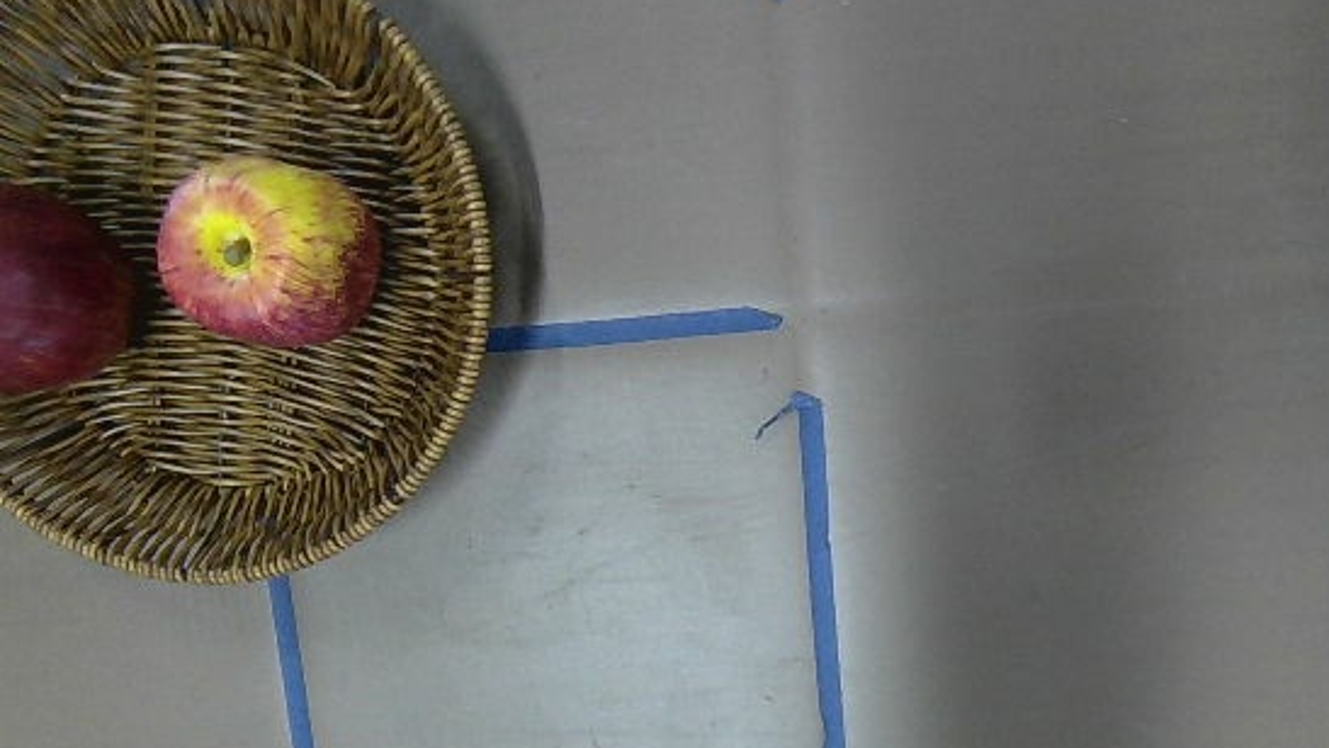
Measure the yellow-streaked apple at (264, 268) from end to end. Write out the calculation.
True size: about 6.7 cm
Edge pixels: (246, 341), (291, 164)
Size in the image = sqrt((291 - 246)^2 + (341 - 164)^2) = 183 px
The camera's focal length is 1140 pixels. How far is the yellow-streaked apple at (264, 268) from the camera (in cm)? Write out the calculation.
Distance from the camera = focal length * true size / size in the image = 1140 * 6.7 / 183 = 41.7 cm
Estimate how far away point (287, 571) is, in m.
0.448
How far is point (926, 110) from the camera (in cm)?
43.3
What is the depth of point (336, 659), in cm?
49.8
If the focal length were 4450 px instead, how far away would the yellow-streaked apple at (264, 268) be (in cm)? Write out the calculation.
Distance from the camera = focal length * true size / size in the image = 4450 * 6.7 / 183 = 162.9 cm
